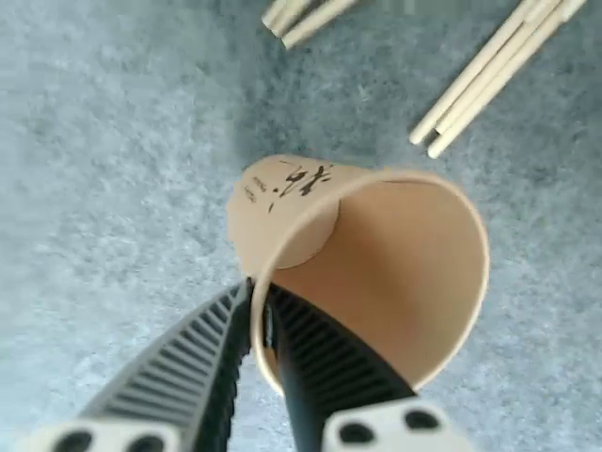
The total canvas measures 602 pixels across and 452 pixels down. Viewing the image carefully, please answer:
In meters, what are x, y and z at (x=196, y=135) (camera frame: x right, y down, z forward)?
(-0.050, -0.046, 0.227)

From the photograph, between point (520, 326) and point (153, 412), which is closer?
point (153, 412)

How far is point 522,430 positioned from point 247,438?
19.3cm

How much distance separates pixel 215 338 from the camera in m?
0.102

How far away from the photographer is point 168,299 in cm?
26.4

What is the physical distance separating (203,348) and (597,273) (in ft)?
0.842

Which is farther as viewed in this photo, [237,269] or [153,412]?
[237,269]

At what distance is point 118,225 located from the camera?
0.250 meters

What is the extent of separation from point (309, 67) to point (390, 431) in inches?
7.14

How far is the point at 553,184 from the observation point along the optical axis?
236 millimetres

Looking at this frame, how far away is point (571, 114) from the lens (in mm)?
224

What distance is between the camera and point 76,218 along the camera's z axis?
25.2cm

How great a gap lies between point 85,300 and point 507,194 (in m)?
0.263

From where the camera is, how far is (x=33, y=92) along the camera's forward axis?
0.231 metres

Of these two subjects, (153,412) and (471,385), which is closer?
(153,412)

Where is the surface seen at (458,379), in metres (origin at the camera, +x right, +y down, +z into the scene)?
(0.114, 0.107, 0.292)

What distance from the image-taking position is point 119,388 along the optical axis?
8.8 centimetres

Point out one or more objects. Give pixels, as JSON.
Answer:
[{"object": "brown paper cup", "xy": [375, 264]}]
